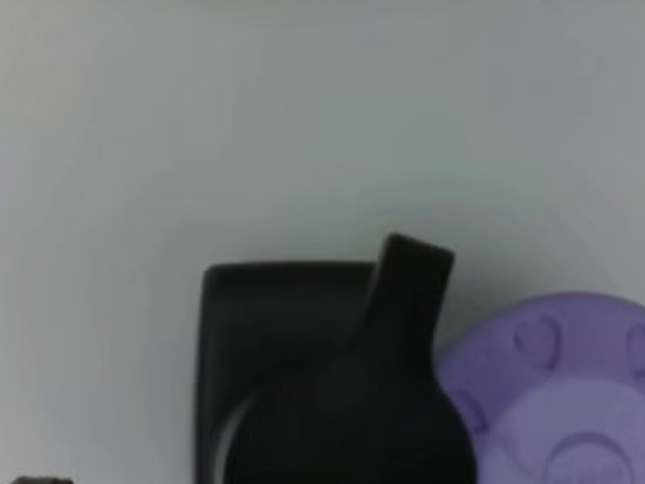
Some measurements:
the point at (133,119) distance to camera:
261 mm
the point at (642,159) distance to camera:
279 mm
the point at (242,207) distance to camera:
264 mm
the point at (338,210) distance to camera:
268 mm
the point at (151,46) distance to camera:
263 mm
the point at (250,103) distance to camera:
267 mm
